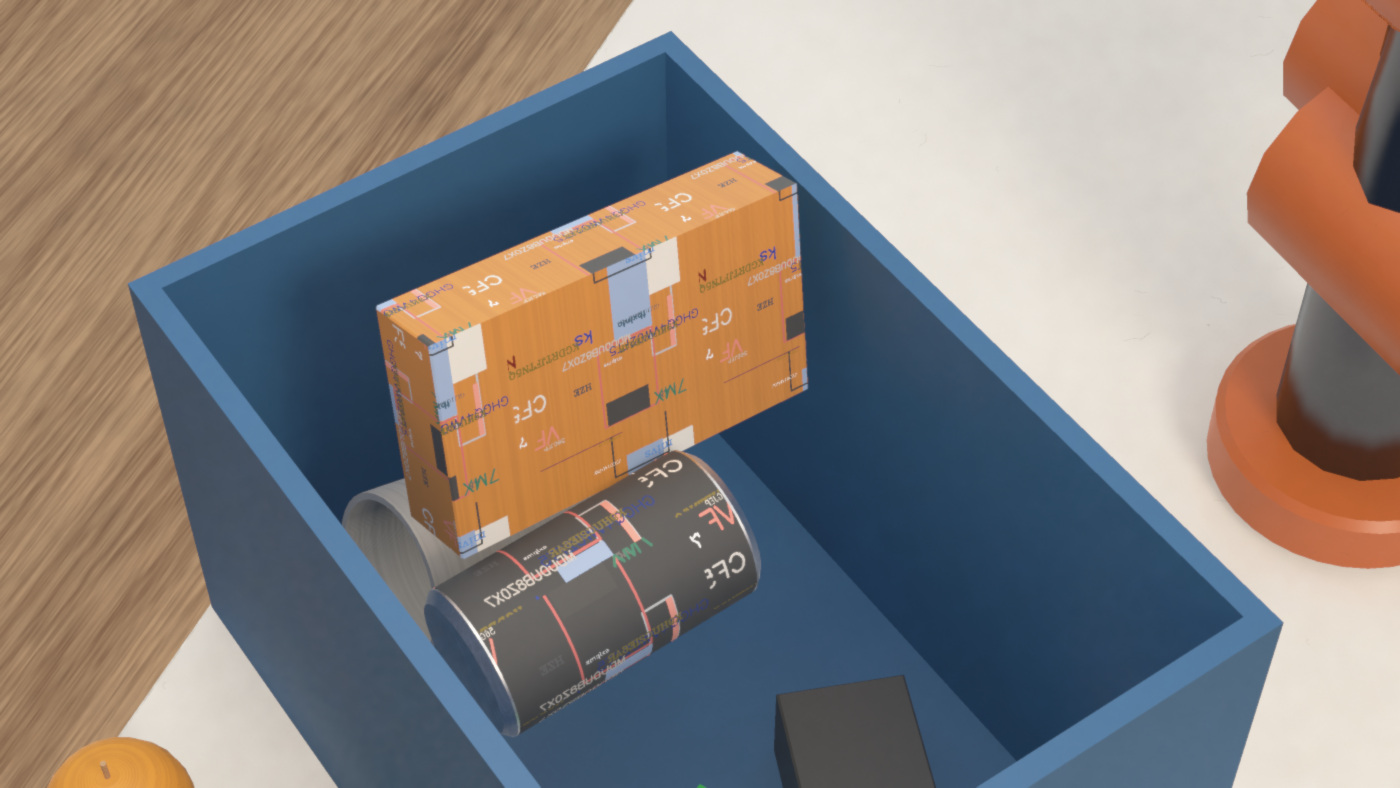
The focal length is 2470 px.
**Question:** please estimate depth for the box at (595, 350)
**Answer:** roughly 95.3cm

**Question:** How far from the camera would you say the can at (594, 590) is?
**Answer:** roughly 94.8cm

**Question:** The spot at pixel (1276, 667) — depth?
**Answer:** roughly 112.1cm

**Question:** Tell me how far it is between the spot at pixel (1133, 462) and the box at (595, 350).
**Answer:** roughly 35.4cm

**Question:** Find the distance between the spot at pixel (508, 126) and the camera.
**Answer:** roughly 103.3cm

